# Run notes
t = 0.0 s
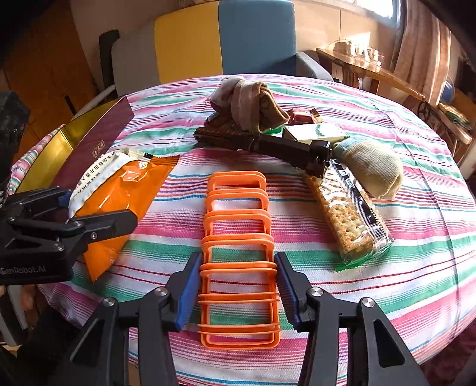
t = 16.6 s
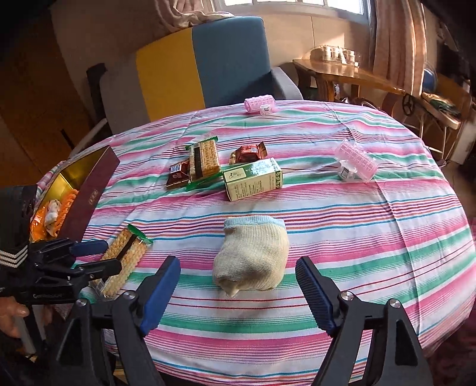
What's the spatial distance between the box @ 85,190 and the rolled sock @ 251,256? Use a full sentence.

Measured point to point, the box @ 85,190 and the rolled sock @ 251,256 are 13.1 inches apart.

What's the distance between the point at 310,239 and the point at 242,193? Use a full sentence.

The distance from the point at 310,239 to the point at 242,193 is 4.0 inches.

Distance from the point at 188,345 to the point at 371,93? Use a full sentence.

distance from the point at 371,93 to the point at 188,345 is roughly 63.0 inches

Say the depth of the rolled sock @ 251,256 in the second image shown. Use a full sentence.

Measured from the camera, the rolled sock @ 251,256 in the second image shown is 4.8 inches away.

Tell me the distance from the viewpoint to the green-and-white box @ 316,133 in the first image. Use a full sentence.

In camera coordinates, the green-and-white box @ 316,133 in the first image has a depth of 6.6 inches.

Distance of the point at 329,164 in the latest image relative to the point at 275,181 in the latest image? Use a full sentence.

The point at 329,164 in the latest image lies at a distance from the point at 275,181 in the latest image of about 3.9 inches.

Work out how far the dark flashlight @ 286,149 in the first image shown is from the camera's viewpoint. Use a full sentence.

Seen from the camera, the dark flashlight @ 286,149 in the first image shown lies at a depth of 5.8 inches.

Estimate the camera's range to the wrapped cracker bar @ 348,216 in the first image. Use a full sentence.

The range from the camera to the wrapped cracker bar @ 348,216 in the first image is 4.8 inches.

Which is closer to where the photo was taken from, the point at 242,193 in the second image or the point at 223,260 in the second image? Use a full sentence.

Of the point at 223,260 in the second image and the point at 242,193 in the second image, the one nearer the lens is the point at 223,260 in the second image.

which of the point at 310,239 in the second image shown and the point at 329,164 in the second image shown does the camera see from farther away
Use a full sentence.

Comparing the point at 310,239 in the second image shown with the point at 329,164 in the second image shown, the object at greater depth is the point at 329,164 in the second image shown.

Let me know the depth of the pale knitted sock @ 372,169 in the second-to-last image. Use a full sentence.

The pale knitted sock @ 372,169 in the second-to-last image lies at roughly 5.1 inches from the camera.

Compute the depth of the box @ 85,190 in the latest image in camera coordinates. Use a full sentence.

From where the picture was taken, the box @ 85,190 in the latest image is about 10.2 inches away.

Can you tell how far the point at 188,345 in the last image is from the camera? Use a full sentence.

The depth of the point at 188,345 in the last image is 5.3 inches.

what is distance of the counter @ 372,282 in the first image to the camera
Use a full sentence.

The counter @ 372,282 in the first image is at a depth of 4.1 inches.

